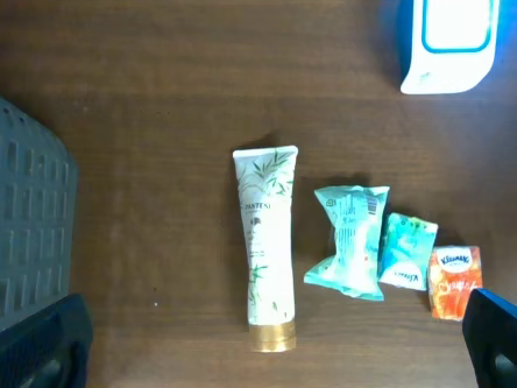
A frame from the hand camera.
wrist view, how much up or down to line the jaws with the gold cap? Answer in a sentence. For the arm to point straight at the gold cap, its up/down shift in the gripper's own frame is 9.3 in down.
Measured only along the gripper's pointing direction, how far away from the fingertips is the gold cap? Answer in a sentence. The fingertips would come level with the gold cap after a forward move of 7.8 in.
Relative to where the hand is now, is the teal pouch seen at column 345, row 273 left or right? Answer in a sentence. In this image, the teal pouch seen at column 345, row 273 sits on the gripper's right.
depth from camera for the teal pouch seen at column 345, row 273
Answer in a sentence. In camera coordinates, the teal pouch seen at column 345, row 273 has a depth of 15.1 in.
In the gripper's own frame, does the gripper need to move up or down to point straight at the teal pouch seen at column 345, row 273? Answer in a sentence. To aim directly at the teal pouch seen at column 345, row 273, the end effector must shift, in its own frame, down.
